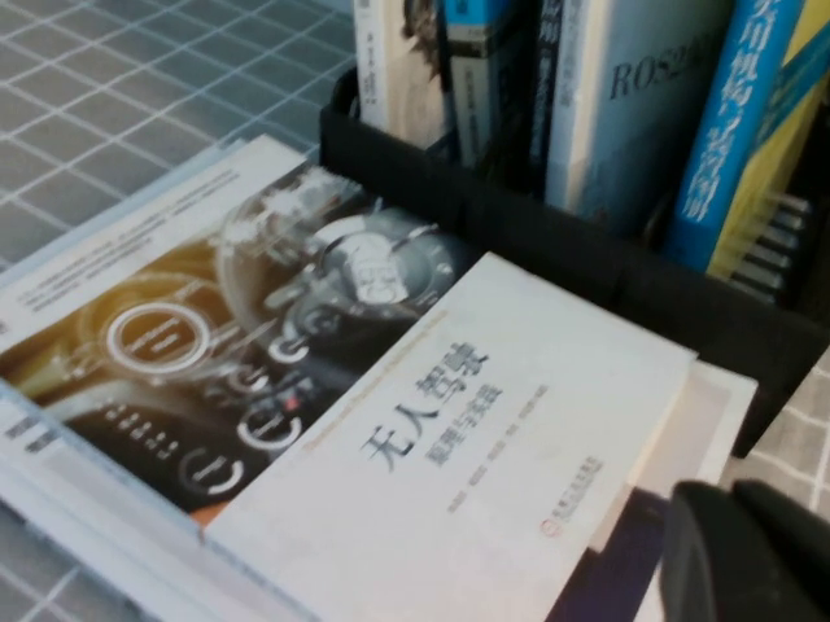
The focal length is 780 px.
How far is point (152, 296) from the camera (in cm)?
32.9
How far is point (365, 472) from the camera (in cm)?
28.1
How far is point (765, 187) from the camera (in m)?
0.428
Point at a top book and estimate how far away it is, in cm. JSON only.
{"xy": [389, 388], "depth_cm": 31.0}
